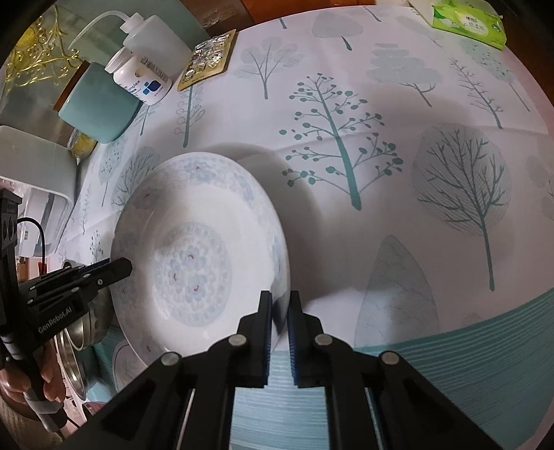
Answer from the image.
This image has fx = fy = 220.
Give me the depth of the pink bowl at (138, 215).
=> pink bowl not found
